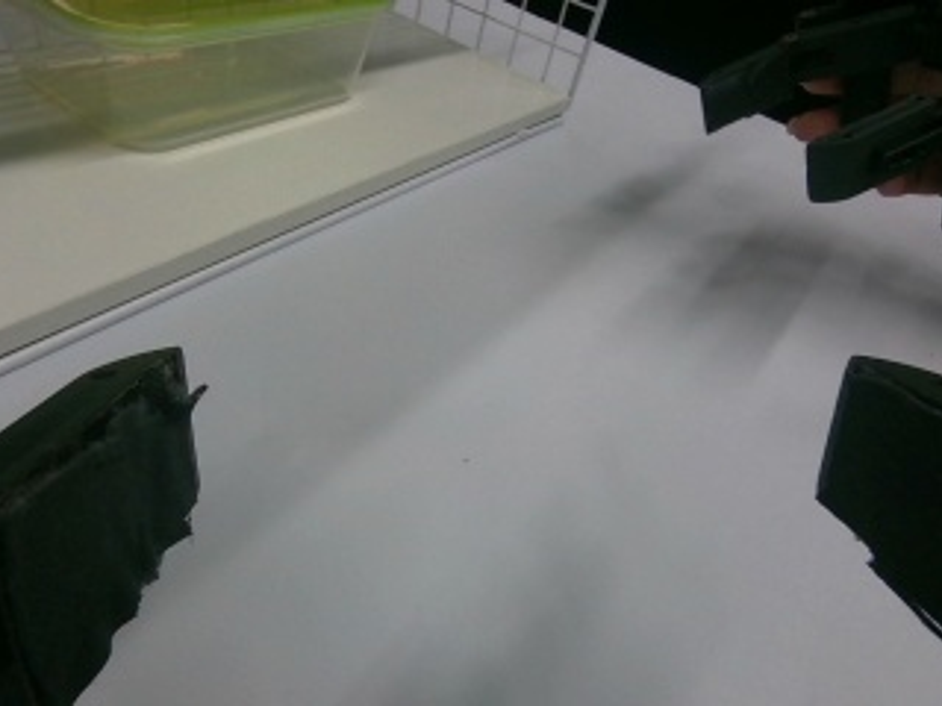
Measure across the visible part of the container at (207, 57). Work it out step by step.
Physical size ≈ 13.5 cm
Edges: (27, 76), (354, 76)
Size in pixels = 354 − 27 = 327 px
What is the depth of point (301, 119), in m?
0.294
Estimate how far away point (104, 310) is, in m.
0.195
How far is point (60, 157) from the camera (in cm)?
23.1
